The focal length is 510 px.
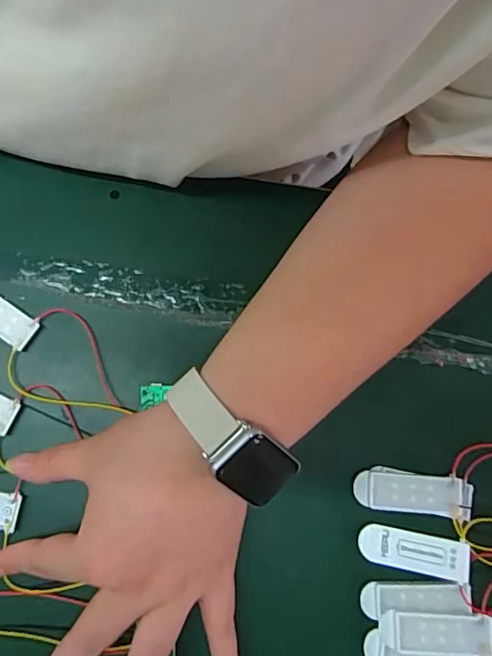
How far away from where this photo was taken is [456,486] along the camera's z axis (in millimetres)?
305

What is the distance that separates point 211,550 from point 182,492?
0.042 m

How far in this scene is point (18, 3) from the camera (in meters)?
0.201

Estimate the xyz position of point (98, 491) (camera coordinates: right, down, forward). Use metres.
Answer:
(-0.074, 0.080, 0.255)

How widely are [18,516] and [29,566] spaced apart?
0.033m

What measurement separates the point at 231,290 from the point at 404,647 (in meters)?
0.217

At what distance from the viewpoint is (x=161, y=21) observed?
0.180 m

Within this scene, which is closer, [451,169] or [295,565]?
[451,169]

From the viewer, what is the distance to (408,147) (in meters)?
0.268

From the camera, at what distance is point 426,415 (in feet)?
2.266

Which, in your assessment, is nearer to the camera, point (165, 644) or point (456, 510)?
point (165, 644)

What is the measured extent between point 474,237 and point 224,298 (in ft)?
0.471

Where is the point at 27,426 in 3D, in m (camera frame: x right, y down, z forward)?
(-0.133, 0.059, 0.305)

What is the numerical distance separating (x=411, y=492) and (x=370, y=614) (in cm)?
7.0

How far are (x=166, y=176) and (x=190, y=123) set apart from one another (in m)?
0.066

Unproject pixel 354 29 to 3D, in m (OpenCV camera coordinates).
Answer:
(0.039, -0.107, 0.180)

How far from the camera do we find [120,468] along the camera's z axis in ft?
0.820

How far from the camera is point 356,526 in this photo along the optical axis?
0.999ft

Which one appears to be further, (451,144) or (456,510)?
(456,510)

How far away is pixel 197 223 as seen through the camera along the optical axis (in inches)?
12.93

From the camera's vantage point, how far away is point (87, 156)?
28.1 cm
